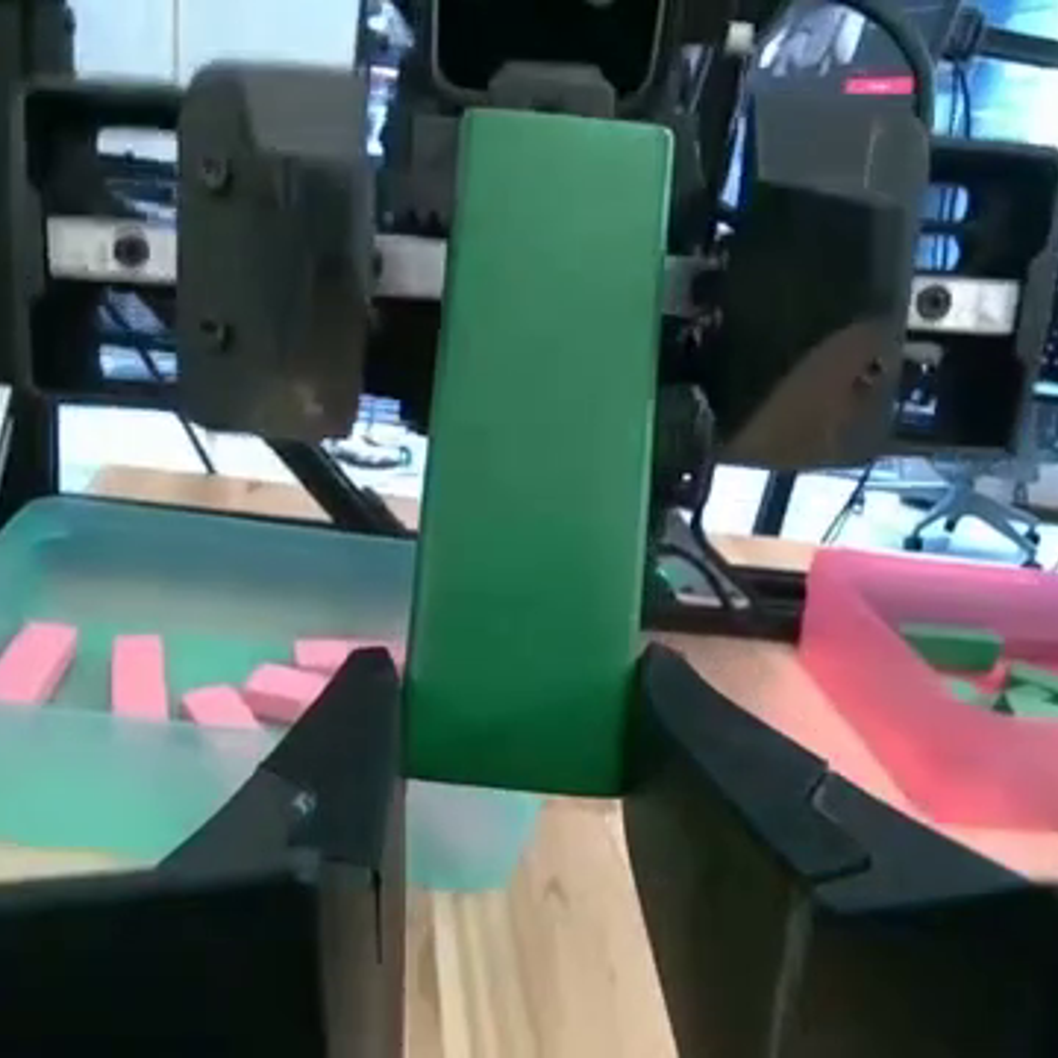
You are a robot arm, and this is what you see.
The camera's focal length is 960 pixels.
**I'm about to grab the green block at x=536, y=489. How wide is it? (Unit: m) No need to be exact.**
0.02

